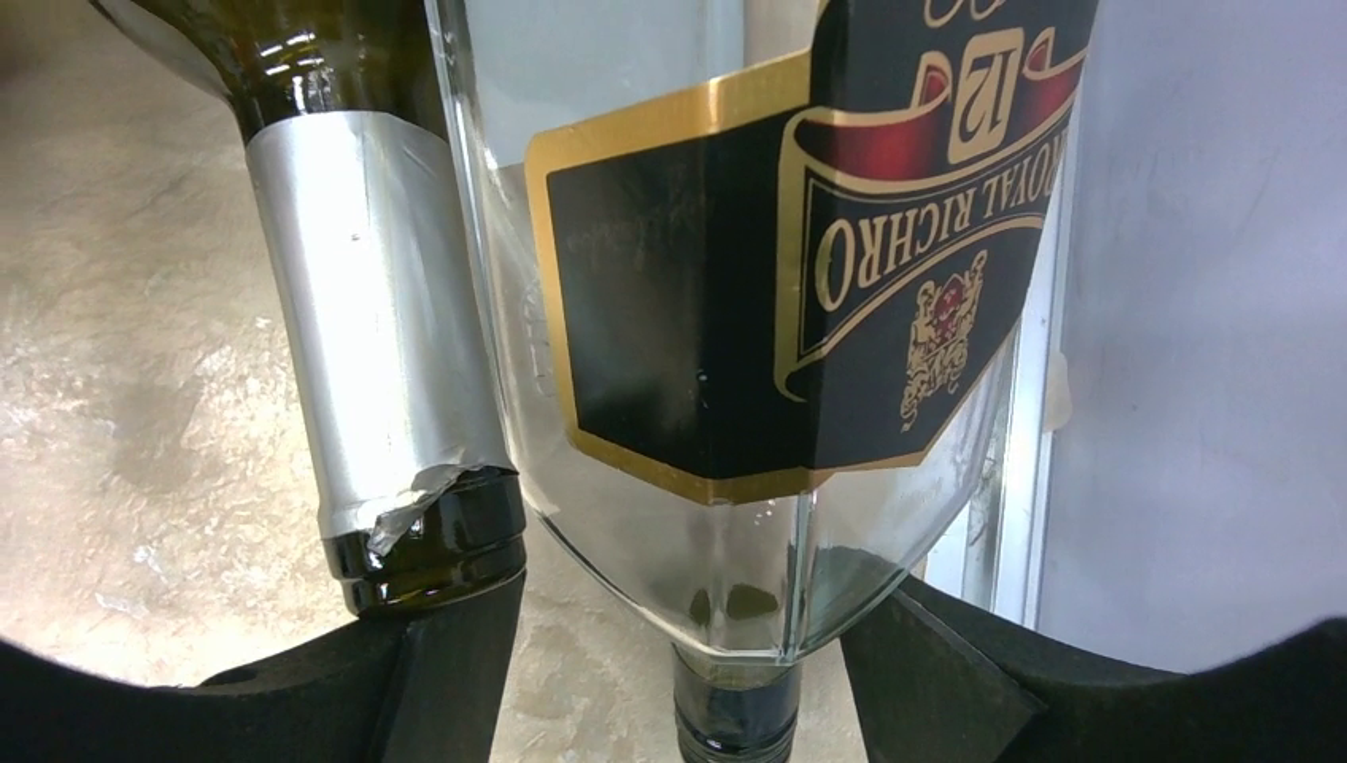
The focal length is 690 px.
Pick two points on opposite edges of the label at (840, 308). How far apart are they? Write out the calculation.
Real size ≈ 4.0 cm
Endpoints: (807, 52), (862, 468)
Size in pixels = √((862 − 807)² + (468 − 52)²) = 420 px
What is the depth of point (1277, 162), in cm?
16.1
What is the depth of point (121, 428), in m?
0.186
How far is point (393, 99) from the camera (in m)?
0.091
